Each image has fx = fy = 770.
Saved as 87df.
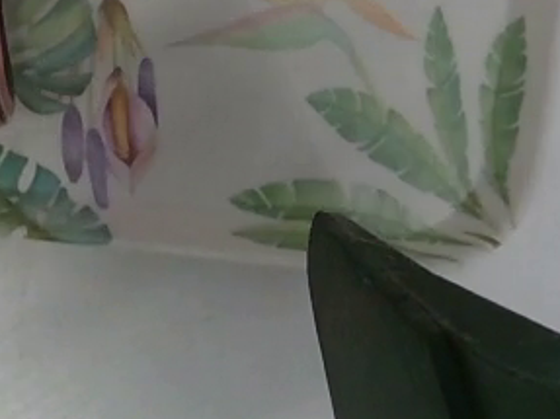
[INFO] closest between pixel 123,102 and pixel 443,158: pixel 123,102
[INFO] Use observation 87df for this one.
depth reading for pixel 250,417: 25.6 cm
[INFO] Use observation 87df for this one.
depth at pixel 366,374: 11.7 cm
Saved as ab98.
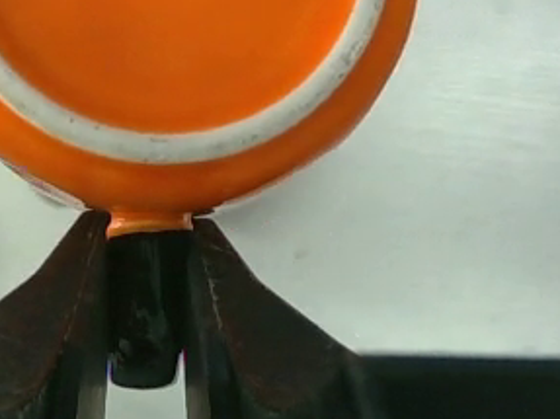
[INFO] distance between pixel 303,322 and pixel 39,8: 6.2 cm
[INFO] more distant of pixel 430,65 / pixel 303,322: pixel 430,65
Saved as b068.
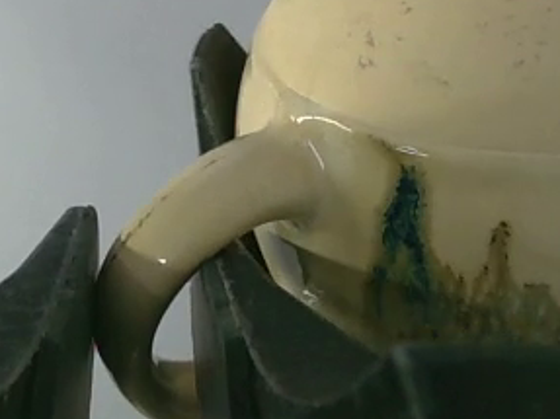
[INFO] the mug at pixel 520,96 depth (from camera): 11.4 cm
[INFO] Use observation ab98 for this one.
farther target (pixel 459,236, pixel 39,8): pixel 459,236
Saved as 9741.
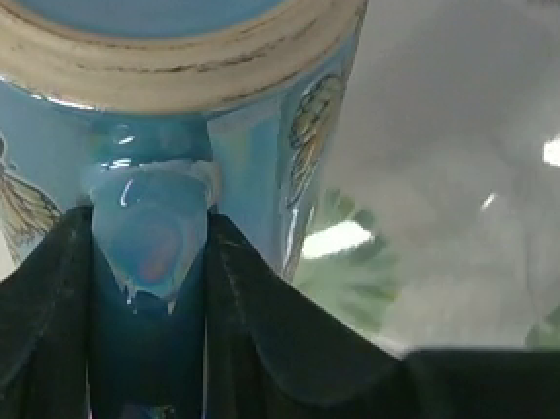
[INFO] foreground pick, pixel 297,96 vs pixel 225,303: pixel 225,303
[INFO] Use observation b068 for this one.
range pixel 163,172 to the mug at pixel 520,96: 51.8 cm
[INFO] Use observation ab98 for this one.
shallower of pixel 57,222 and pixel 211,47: pixel 211,47
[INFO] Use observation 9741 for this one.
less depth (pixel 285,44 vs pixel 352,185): pixel 285,44
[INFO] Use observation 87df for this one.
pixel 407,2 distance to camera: 24.9 cm
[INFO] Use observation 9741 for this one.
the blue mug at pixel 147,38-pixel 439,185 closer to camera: the blue mug at pixel 147,38
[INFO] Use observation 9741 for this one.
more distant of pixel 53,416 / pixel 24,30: pixel 24,30
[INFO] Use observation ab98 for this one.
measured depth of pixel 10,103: 10.6 cm
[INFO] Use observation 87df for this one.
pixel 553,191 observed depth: 27.8 cm
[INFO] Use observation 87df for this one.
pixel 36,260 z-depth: 22.8 cm
